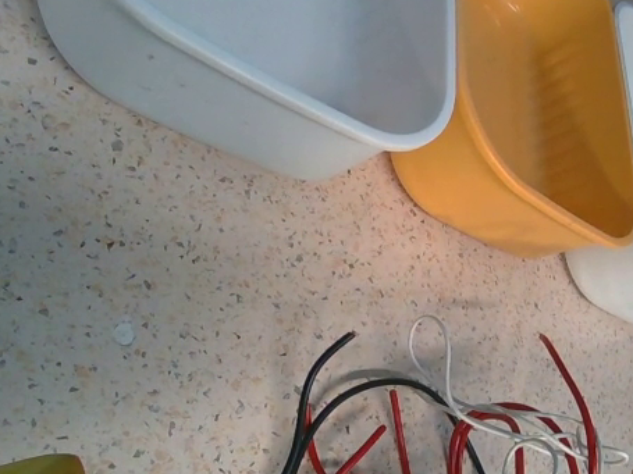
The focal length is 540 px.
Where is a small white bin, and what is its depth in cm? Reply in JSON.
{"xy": [302, 64], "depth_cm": 26.7}
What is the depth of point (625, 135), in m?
0.34
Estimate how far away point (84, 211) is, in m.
0.19
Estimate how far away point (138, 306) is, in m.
0.19
